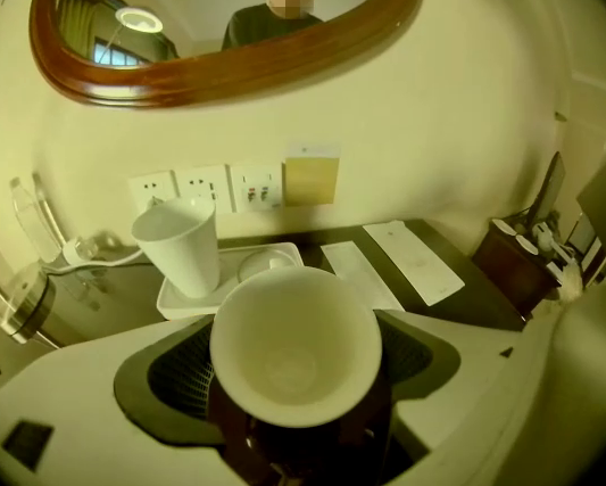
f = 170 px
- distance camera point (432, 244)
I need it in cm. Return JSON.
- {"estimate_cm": 36.2}
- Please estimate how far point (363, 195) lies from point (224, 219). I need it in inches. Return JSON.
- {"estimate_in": 11.7}
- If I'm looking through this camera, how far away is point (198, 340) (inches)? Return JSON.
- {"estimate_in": 3.2}
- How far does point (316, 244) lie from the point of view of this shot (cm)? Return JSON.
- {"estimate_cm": 33.9}
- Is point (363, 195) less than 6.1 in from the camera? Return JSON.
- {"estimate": false}
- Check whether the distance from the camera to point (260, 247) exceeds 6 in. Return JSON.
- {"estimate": true}
